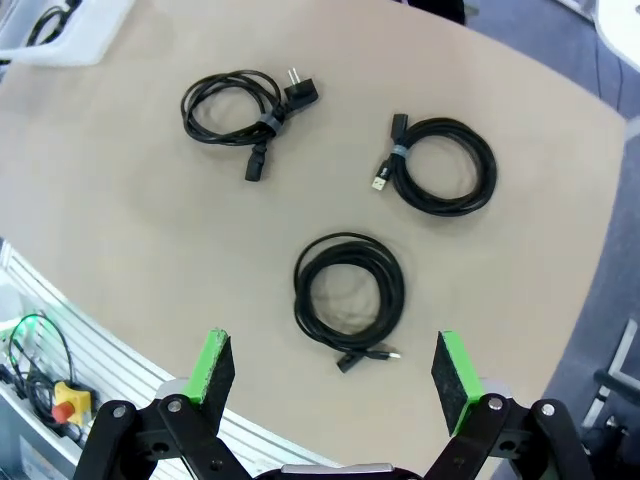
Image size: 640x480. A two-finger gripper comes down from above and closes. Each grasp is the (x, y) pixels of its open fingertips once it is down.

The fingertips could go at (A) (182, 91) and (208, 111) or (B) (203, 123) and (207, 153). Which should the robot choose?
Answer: A

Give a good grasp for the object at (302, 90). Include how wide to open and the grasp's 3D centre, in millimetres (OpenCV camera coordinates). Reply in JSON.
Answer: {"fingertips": [[193, 149], [217, 126]], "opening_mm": 44, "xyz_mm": [-150, -143, 439]}

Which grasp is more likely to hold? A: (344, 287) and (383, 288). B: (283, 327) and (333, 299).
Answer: B

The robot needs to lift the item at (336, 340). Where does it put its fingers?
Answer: [[373, 304], [411, 304]]

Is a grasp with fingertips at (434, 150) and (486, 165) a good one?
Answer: No

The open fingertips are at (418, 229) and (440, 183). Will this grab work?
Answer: Yes

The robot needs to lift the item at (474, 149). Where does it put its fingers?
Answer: [[419, 218], [428, 185]]

